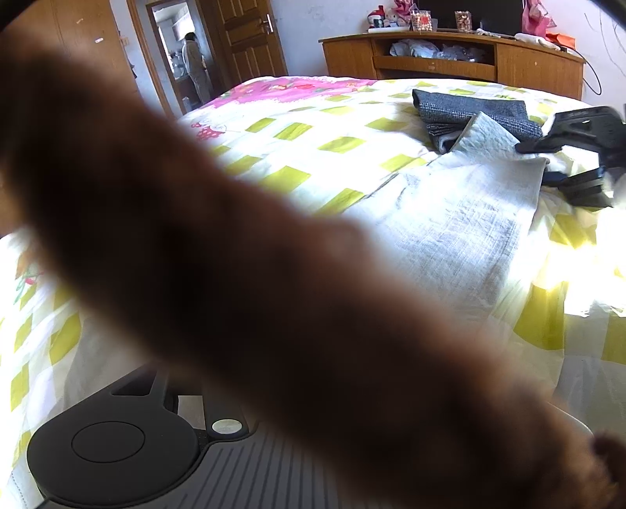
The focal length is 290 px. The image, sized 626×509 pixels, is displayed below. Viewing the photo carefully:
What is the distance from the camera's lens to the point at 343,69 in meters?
1.345

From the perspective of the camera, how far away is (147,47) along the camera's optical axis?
70.50 inches

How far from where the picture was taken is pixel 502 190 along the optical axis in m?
0.263

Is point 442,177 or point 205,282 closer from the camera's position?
point 205,282

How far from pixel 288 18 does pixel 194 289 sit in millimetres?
2642

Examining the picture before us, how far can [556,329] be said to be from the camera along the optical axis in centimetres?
14.6

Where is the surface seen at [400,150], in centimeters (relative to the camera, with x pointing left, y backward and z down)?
(-11.9, -36.3, -16.3)

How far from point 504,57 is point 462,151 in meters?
0.936

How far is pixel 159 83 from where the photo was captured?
2051 mm

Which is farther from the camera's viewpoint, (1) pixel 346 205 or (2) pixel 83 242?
(1) pixel 346 205

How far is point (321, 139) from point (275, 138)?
91 millimetres

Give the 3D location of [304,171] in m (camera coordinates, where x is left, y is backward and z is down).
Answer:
(0.011, -0.363, -0.128)

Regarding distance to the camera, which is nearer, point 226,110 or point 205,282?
point 205,282

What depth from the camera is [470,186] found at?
0.922 feet

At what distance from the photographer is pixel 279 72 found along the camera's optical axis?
2144mm

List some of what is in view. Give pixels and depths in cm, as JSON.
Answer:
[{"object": "wooden cabinet", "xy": [450, 63], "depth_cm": 90.6}, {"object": "person", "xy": [194, 63], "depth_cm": 364.6}, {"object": "folded dark grey garment", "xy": [470, 114], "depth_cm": 30.8}, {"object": "bed", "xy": [297, 129], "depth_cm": 46.5}]

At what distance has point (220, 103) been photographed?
0.958m

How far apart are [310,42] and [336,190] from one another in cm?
226.4
